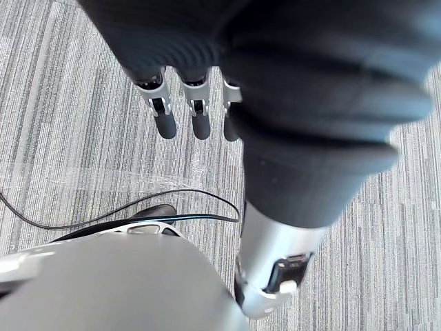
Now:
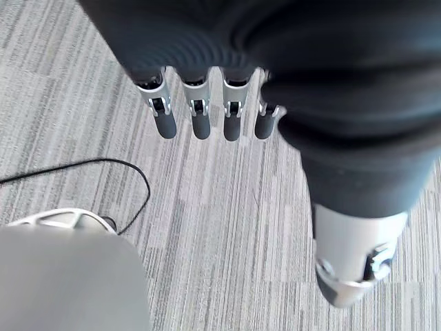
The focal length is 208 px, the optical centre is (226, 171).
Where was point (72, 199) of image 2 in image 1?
hidden
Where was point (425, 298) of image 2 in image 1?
out of view
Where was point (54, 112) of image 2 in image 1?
hidden
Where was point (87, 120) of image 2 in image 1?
hidden
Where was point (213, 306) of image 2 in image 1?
hidden
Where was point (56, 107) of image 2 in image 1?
hidden
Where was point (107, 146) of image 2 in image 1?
hidden
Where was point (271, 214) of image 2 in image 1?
hidden
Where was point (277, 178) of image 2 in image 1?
hidden
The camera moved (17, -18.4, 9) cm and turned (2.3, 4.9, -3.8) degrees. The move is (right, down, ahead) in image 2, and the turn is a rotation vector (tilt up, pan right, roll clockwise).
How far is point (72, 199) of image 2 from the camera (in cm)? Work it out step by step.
Match in image 1: hidden, so can't triangulate
Depth by eye ≈ 48.8 cm
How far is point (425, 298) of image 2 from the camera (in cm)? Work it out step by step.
Match in image 1: out of view, so can't triangulate
Depth by eye ≈ 103.1 cm
